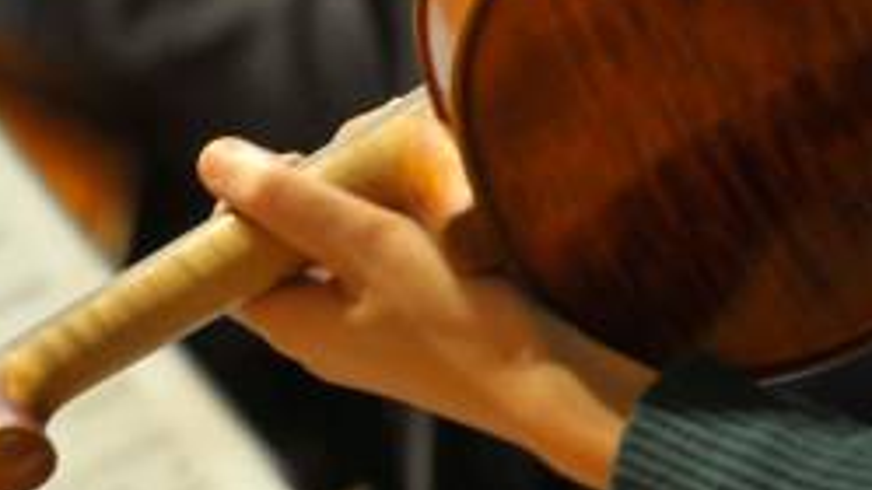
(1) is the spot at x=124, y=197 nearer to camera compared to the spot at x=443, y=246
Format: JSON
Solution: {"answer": false}
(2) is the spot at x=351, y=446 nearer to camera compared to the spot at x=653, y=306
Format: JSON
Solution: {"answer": false}
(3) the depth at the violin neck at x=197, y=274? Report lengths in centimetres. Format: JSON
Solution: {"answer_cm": 118.1}
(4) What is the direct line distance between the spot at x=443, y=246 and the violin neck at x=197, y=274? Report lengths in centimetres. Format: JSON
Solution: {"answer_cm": 6.2}
